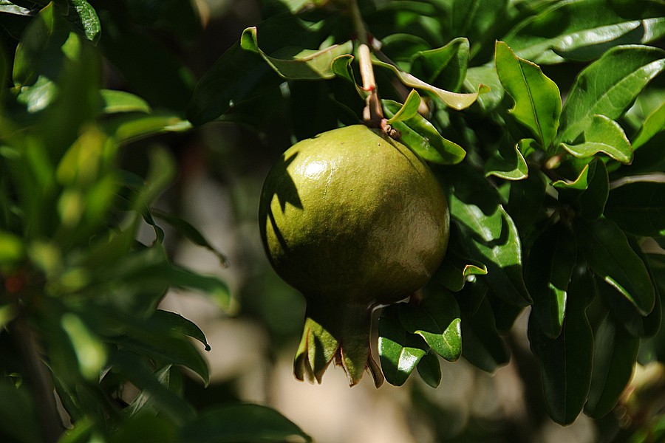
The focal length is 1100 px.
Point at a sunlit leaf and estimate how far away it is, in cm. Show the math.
Position in the image: (296, 58)
Edges: (240, 45), (348, 52)
Apparent size = sqrt((348 - 240)**2 + (52 - 45)**2) = 108 px
Actual size ~ 4.0 cm
Depth = focal length * actual size / apparent size = 1100 * 4.0 / 108 = 40.7 cm
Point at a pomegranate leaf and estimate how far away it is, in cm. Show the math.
Position in the image: (530, 94)
Edges: (499, 41), (553, 139)
Apparent size = sqrt((553 - 499)**2 + (139 - 41)**2) = 112 px
Actual size ~ 4.1 cm
Depth = focal length * actual size / apparent size = 1100 * 4.1 / 112 = 40.3 cm
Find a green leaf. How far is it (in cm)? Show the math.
Position in the image: (567, 356)
Edges: (559, 423), (575, 280)
Apparent size = sqrt((575 - 559)**2 + (423 - 280)**2) = 144 px
Actual size ~ 5.5 cm
Depth = focal length * actual size / apparent size = 1100 * 5.5 / 144 = 42.0 cm
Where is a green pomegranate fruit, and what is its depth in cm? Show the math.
Position in the image: (349, 238)
Edges: (318, 382), (363, 127)
Apparent size = sqrt((363 - 318)**2 + (382 - 127)**2) = 259 px
Actual size ~ 8.7 cm
Depth = focal length * actual size / apparent size = 1100 * 8.7 / 259 = 36.9 cm
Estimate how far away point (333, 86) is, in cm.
44.5
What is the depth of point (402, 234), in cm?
36.6
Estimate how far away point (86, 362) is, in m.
0.28
